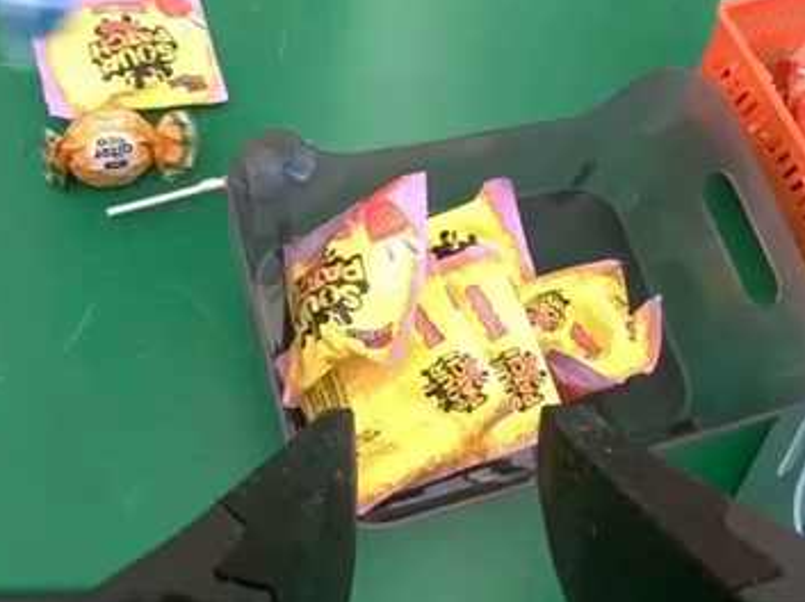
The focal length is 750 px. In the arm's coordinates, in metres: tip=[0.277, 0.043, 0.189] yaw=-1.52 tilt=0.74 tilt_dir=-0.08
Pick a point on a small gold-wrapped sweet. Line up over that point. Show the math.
Small gold-wrapped sweet: at (115, 147)
Going straight down, the gripper lands at: (339, 558)
Gap right in the picture: about -0.099 m
Gap up in the picture: about 0.161 m
Picture right, in the arm's axes = (cos(yaw), sin(yaw)) = (cos(-1.52), sin(-1.52)) = (0.051, -0.999)
Picture up, in the arm's axes = (-sin(yaw), cos(yaw)) = (0.999, 0.051)
Move = gap right * picture right + gap up * picture up = -0.099 * (0.051, -0.999) + 0.161 * (0.999, 0.051) = (0.156, 0.107) m
New position = tip + move = (0.277, 0.043) + (0.156, 0.107) = (0.433, 0.150) m
Length of the move = sqrt(0.156^2 + 0.107^2) = 0.189 m
Lined up to begin with (within 0.02 m)? 0.189 >= 0.02, so no
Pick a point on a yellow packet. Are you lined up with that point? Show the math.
Yellow packet: at (131, 39)
Going straight down, the gripper lands at: (339, 558)
Gap right in the picture: about -0.102 m
Gap up in the picture: about 0.226 m
Picture right, in the arm's axes = (cos(yaw), sin(yaw)) = (cos(-1.52), sin(-1.52)) = (0.051, -0.999)
Picture up, in the arm's axes = (-sin(yaw), cos(yaw)) = (0.999, 0.051)
Move = gap right * picture right + gap up * picture up = -0.102 * (0.051, -0.999) + 0.226 * (0.999, 0.051) = (0.221, 0.113) m
New position = tip + move = (0.277, 0.043) + (0.221, 0.113) = (0.498, 0.156) m
Length of the move = sqrt(0.221^2 + 0.113^2) = 0.248 m
Lined up (within 0.02 m)? 0.248 >= 0.02, so no
